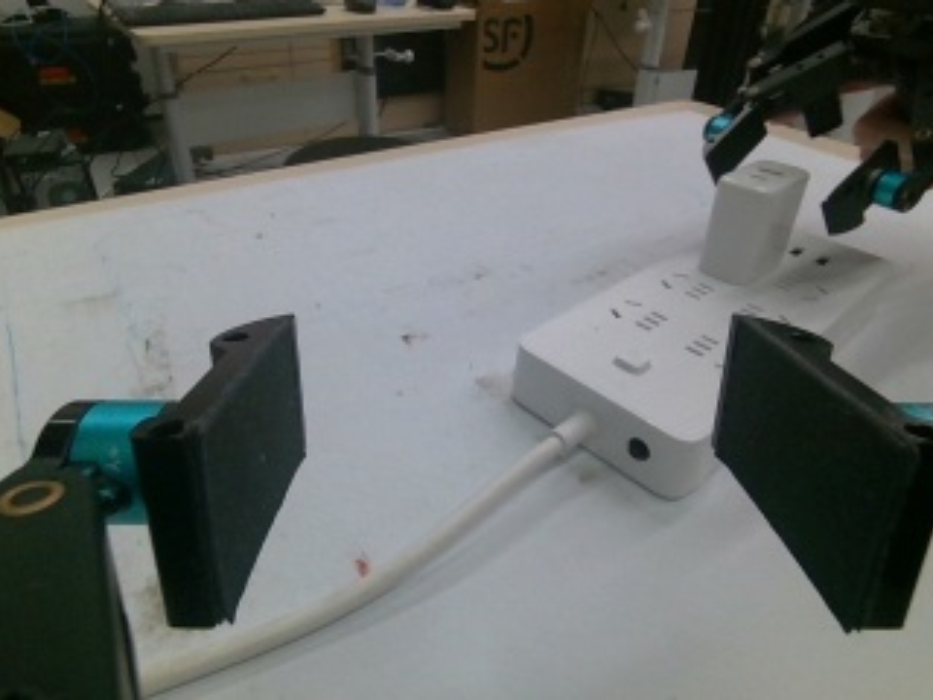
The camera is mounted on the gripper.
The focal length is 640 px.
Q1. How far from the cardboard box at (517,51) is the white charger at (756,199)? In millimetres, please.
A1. 2561

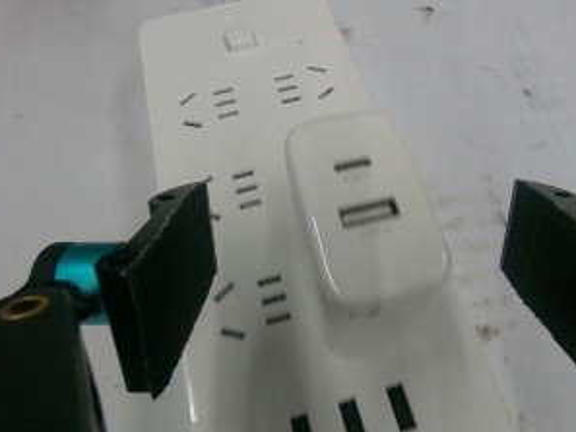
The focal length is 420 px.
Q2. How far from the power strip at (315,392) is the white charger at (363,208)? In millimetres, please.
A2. 60

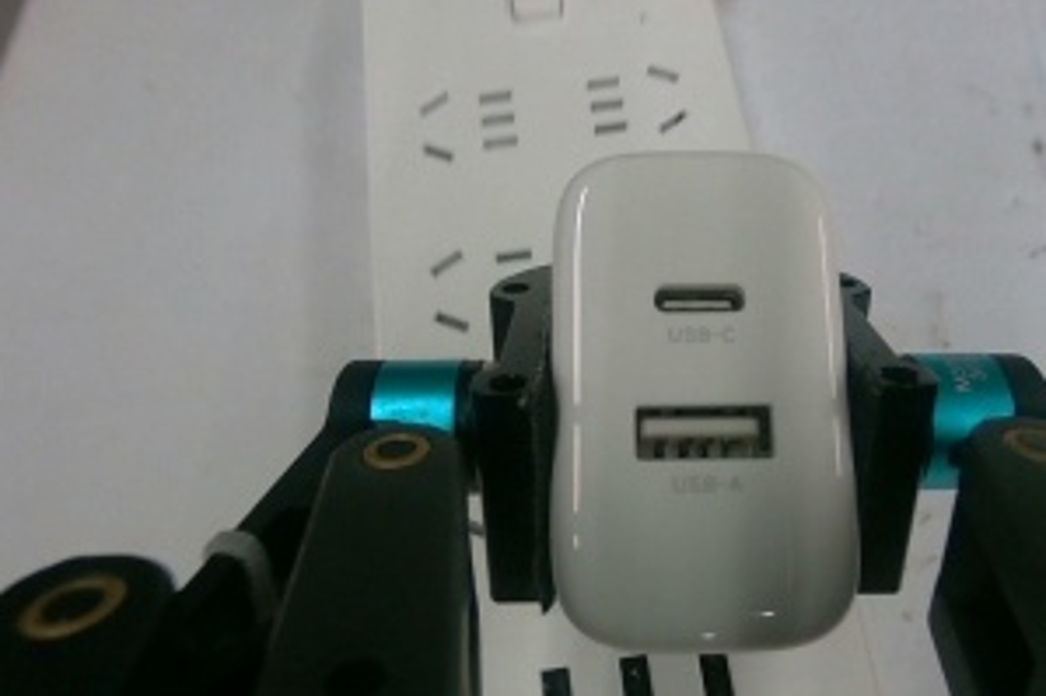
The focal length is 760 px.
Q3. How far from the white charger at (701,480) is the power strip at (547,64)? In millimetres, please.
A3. 127

